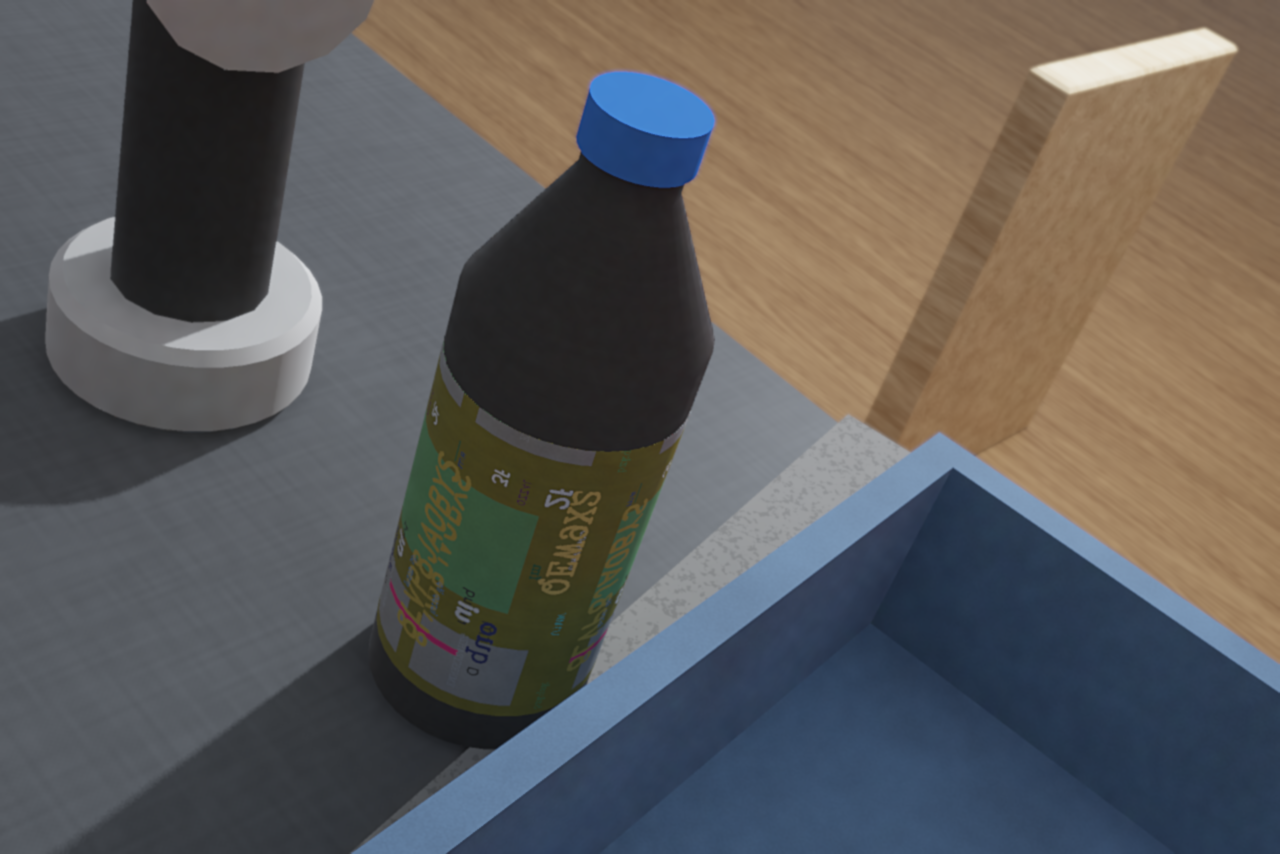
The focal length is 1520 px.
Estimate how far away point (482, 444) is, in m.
0.377
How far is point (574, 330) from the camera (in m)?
0.356
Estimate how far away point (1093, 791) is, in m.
0.489
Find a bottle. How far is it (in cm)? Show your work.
Location: (549, 427)
Edges: (437, 366), (673, 454)
Span in the image = √((673 − 437)² + (454 − 366)²) = 252 px
Real span ≈ 6.4 cm
Distance from the camera = focal length × real span ÷ span in the image = 1520 × 6.4 ÷ 252 = 38.6 cm
